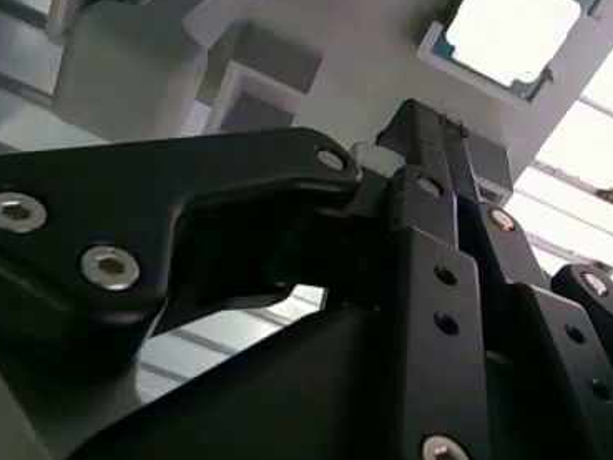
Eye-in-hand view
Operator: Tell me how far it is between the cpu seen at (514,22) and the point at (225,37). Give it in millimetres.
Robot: Approx. 125 mm
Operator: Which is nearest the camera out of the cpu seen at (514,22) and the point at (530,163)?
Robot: The cpu seen at (514,22)
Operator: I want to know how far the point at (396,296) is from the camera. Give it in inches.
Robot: Approx. 3.4 in
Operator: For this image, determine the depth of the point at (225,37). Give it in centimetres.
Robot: Approx. 28.9 cm
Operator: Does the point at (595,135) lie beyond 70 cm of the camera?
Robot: No
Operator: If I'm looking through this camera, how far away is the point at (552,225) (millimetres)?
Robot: Approx. 324 mm
